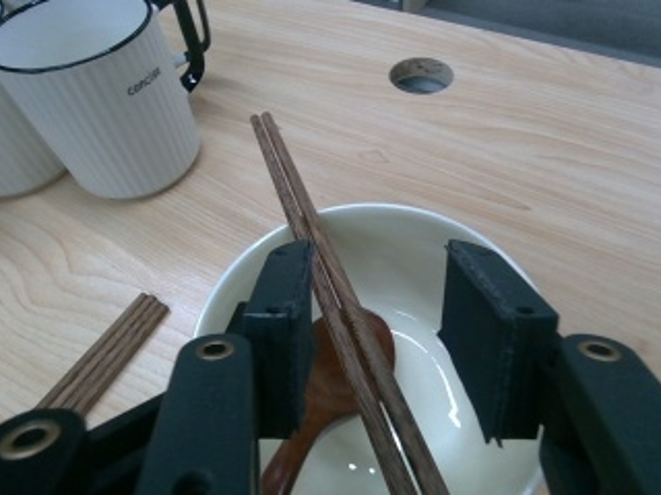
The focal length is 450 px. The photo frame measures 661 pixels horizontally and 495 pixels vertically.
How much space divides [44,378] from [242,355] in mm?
206

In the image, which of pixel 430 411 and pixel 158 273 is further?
pixel 158 273

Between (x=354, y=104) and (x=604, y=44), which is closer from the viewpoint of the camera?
(x=354, y=104)

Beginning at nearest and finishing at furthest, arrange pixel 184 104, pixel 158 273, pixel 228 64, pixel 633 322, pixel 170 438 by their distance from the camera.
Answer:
pixel 170 438 → pixel 633 322 → pixel 158 273 → pixel 184 104 → pixel 228 64

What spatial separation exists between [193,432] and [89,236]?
260 mm

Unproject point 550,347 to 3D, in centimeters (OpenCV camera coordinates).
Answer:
(3.7, 1.7, 7.4)

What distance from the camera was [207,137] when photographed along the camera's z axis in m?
0.323

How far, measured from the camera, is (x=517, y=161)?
0.284 m

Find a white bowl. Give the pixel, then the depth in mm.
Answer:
[399, 256], 190 mm

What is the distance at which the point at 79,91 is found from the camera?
0.728ft

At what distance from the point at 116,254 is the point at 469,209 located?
0.210 meters

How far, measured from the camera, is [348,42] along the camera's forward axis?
385 mm

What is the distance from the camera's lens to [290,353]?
0.247ft

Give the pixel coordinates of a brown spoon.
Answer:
[327, 380]

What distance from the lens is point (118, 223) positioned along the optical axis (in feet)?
0.917

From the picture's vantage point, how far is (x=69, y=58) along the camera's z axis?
0.892 ft

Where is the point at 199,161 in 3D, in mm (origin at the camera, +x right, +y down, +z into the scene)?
(-89, -59, 308)

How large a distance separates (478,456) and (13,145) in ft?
1.000

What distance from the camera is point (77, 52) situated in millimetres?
273
